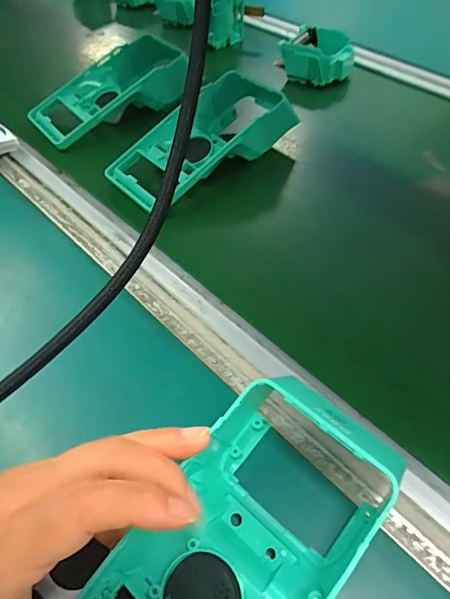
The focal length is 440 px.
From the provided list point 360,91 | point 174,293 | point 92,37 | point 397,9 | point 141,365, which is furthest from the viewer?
point 397,9

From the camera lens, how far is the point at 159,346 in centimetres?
30.3

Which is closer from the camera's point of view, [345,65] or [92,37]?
[345,65]

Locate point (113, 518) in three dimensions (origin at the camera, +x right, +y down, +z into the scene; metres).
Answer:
(-0.041, 0.080, 0.163)

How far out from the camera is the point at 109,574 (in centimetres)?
20.0

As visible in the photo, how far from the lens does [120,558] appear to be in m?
0.202

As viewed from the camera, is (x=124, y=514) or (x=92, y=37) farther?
(x=92, y=37)

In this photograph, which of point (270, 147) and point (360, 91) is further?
point (360, 91)

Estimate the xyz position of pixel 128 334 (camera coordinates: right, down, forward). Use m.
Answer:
(-0.068, 0.025, 0.312)

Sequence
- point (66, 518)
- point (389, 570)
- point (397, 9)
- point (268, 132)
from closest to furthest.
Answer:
1. point (66, 518)
2. point (389, 570)
3. point (268, 132)
4. point (397, 9)

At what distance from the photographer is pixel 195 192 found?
40.0 centimetres

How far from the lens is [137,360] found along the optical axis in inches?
11.78

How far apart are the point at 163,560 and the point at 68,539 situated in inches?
2.55

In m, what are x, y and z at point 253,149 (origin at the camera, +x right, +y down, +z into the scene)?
(0.027, -0.142, 0.417)

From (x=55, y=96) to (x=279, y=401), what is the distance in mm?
424

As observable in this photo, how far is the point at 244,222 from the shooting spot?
391mm

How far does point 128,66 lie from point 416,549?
52.5 centimetres

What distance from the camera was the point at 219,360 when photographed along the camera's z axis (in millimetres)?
293

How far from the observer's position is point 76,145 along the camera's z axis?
1.515 feet

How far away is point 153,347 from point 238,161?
0.737ft

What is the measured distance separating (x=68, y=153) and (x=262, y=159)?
7.91 inches

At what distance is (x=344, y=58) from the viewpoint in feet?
1.739

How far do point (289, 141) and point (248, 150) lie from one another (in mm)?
128
